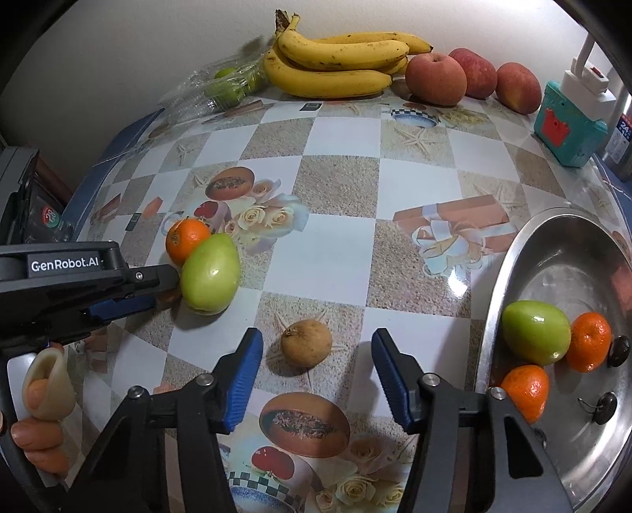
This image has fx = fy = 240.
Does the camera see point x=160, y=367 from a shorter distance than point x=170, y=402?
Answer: no
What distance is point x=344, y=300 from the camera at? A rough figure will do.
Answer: 14 cm
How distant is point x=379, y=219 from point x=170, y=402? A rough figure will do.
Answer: 16 cm
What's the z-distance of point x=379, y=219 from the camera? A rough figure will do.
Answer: 16 cm
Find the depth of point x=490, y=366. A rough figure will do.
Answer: 8 cm
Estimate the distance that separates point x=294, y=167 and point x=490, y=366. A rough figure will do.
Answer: 20 cm
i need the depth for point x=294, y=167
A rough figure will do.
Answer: 19 cm
